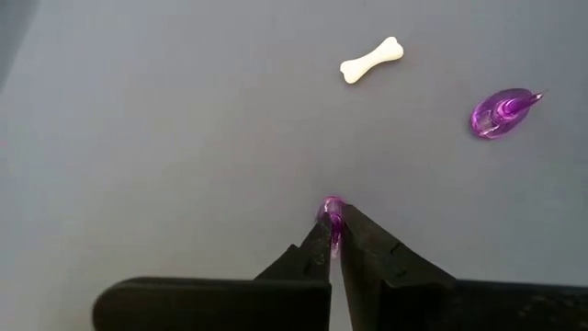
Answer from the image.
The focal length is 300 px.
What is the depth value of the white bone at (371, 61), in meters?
In camera coordinates, the white bone at (371, 61) has a depth of 0.117 meters.
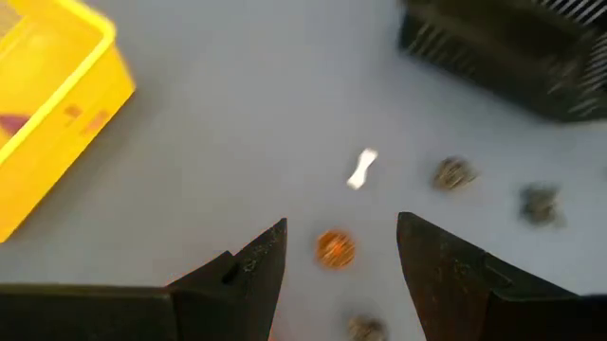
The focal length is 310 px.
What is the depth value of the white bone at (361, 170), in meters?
In camera coordinates, the white bone at (361, 170) has a depth of 0.198 meters.
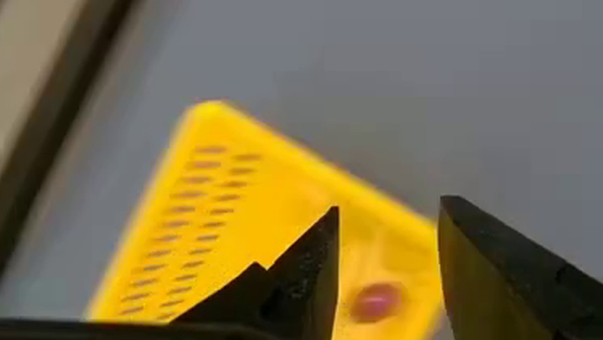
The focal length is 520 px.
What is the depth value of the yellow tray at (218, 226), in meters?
In camera coordinates, the yellow tray at (218, 226) has a depth of 0.243 meters.
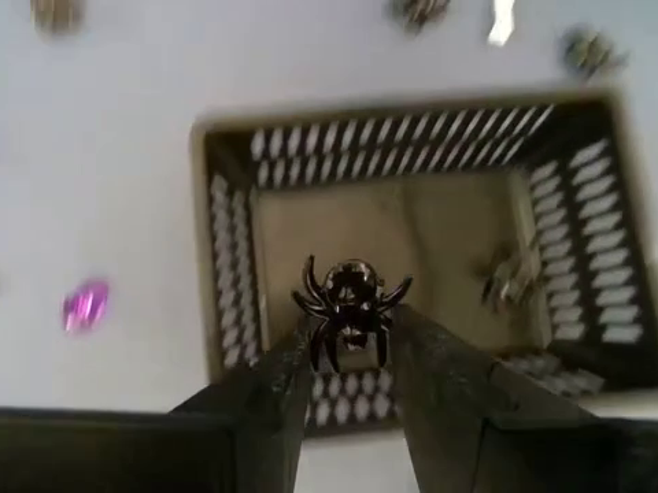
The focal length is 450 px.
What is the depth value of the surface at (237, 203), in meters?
In camera coordinates, the surface at (237, 203) has a depth of 0.178 meters.
